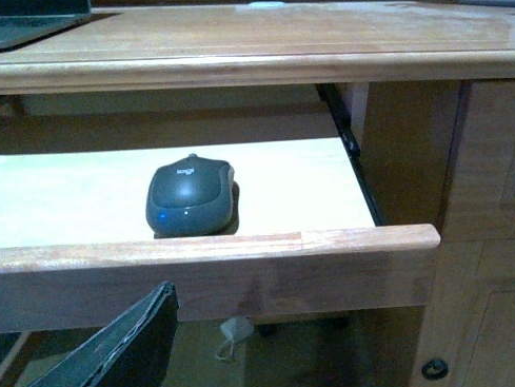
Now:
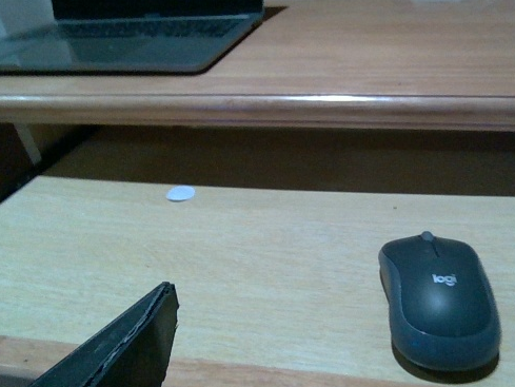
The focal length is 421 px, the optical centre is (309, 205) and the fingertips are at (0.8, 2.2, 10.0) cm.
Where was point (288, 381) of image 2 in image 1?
[45, 251]
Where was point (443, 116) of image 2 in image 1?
[217, 74]
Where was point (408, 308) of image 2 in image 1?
[155, 195]
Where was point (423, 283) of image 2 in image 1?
[168, 177]
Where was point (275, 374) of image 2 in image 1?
[35, 249]
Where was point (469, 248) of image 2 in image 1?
[225, 162]
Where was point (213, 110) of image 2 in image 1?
[14, 76]
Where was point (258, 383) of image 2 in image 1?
[18, 255]
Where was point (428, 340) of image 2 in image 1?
[167, 212]
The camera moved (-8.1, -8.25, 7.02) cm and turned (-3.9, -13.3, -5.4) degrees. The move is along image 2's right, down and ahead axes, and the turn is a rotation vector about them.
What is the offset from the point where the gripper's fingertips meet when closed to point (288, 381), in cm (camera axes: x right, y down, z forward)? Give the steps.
Same point in image 1: (45, 251)
Lens distortion: small
With the camera's turn undone = (45, 251) rotated by (3.9, 13.3, 5.4) degrees = (165, 201)
Parallax in y = 201 - 381 = -180 px
Pixels from centre = 201 - 205 = -4 px
Depth = (focal length × move down - pixels from centre × move ahead) / parallax = (421 × (-8.25) - (-4) × 7.02) / (-180) = (-3473.25 - (-28.08)) / (-180) = -3445.17 / (-180) = 19.1 cm
Right of the camera = (x - centre x) × depth / focal length = (288 - 309) × 19.1 / 421 = -1.0 cm
Down from the camera = (y - centre y) × depth / focal length = (381 - 205) × 19.1 / 421 = 8.0 cm
From the fingertips = (right, down, depth) - fingertips = (-1.0, 8.0, 19.1) - (0.8, 2.2, 10.0) = (-1.8, 5.8, 9.1) cm
Would closing now pinch that exact spot? no
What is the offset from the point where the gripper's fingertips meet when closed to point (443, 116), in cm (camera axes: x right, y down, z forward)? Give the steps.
Same point in image 1: (217, 74)
Lens distortion: small
With the camera's turn undone = (217, 74) rotated by (3.9, 13.3, 5.4) degrees = (329, 41)
Parallax in x = 329 - 443 = -114 px
Pixels from centre = 329 - 309 = 20 px
Depth = (focal length × move right - pixels from centre × move ahead) / parallax = (421 × (-8.1) - 20 × 7.02) / (-114) = (-3410.1 - 140.4) / (-114) = -3550.5 / (-114) = 31.1 cm
Right of the camera = (x - centre x) × depth / focal length = (443 - 309) × 31.1 / 421 = 9.9 cm
Down from the camera = (y - centre y) × depth / focal length = (116 - 205) × 31.1 / 421 = -6.6 cm
From the fingertips = (right, down, depth) - fingertips = (9.9, -6.6, 31.1) - (0.8, 2.2, 10.0) = (9.1, -8.8, 21.1) cm
Would closing now pinch that exact spot? no
